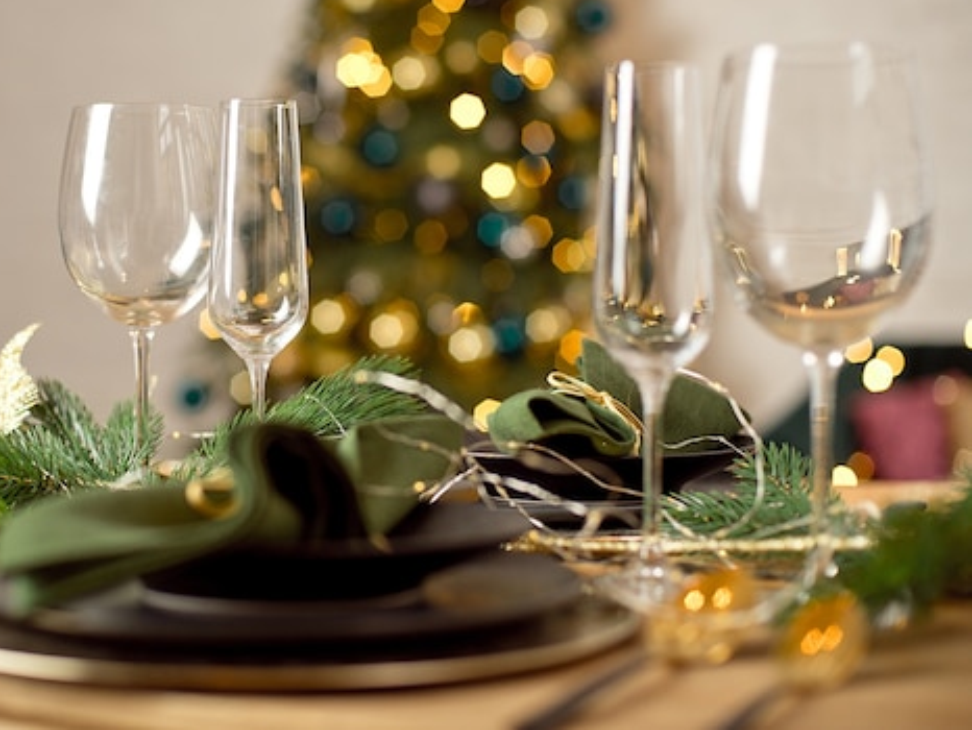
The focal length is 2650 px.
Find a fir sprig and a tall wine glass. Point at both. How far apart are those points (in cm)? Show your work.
Fir sprig: pixel (320, 409), depth ≈ 147.2 cm
Tall wine glass: pixel (651, 261), depth ≈ 120.4 cm
Offset in the image plane ≈ 17.0 cm
Depth offset = 147.2 − 120.4 = 26.8 cm
Total distance = √(offset in the image plane² + depth offset²) = √(17.0² + 26.8²) = 31.7 cm
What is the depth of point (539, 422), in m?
1.42
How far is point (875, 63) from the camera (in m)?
1.13
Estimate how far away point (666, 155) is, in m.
1.20
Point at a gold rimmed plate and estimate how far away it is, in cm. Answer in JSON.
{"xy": [274, 655], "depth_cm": 107.6}
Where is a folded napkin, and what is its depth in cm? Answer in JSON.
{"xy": [226, 507], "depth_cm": 118.2}
